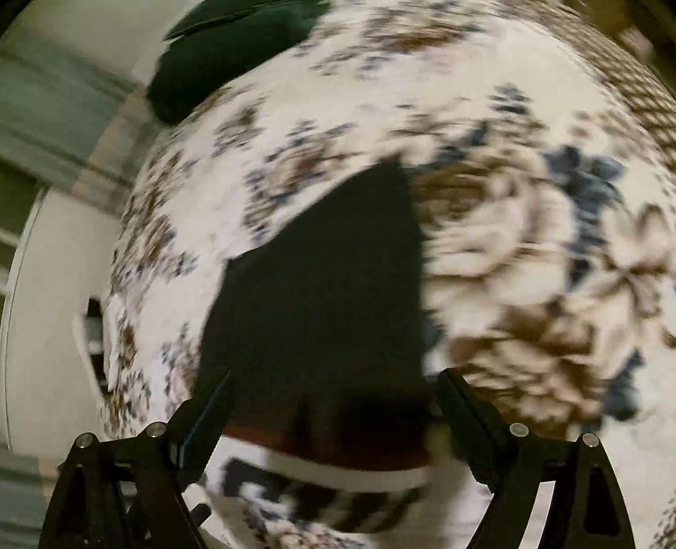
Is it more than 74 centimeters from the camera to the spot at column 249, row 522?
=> No.
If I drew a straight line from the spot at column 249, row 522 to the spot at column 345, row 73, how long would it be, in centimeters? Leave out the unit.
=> 89.5
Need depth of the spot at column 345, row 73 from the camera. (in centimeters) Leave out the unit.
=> 52.5
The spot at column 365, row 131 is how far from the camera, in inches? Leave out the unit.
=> 16.7
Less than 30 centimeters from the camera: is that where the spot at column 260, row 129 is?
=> No.
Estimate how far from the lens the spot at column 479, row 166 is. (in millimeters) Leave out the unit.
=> 311
